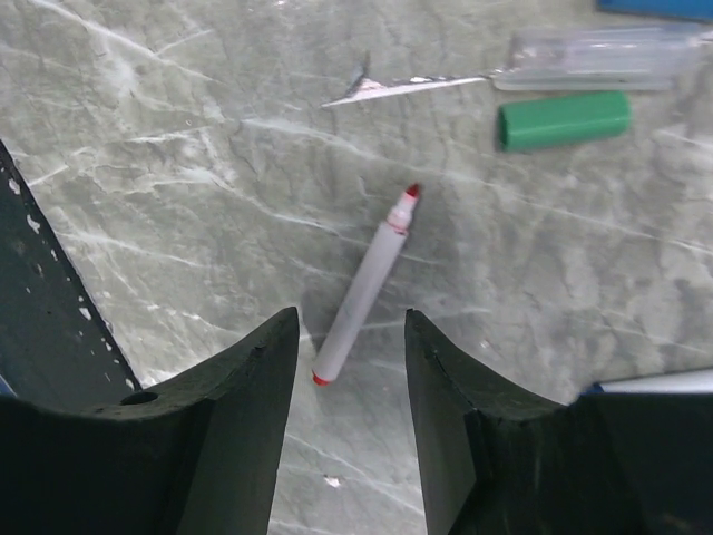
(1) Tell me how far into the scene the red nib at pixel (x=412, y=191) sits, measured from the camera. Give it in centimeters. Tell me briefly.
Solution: The z-distance from the camera to the red nib at pixel (x=412, y=191) is 13.3 centimeters.
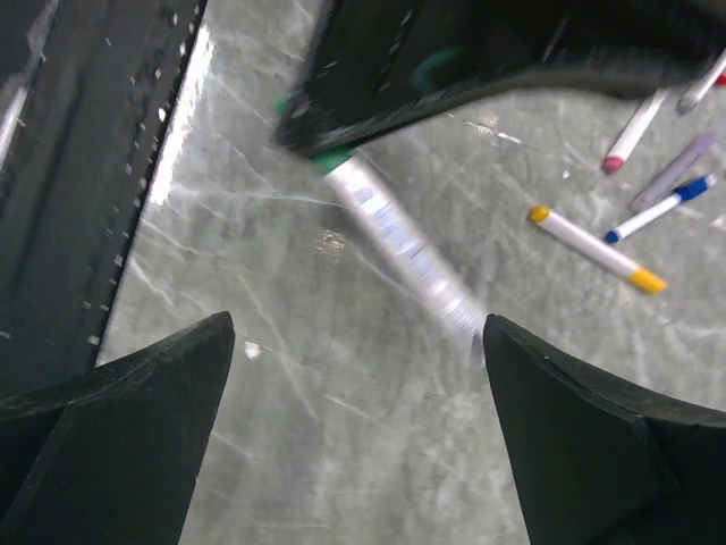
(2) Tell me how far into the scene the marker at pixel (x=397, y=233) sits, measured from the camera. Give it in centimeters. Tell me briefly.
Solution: The z-distance from the camera to the marker at pixel (x=397, y=233) is 15.5 centimeters.
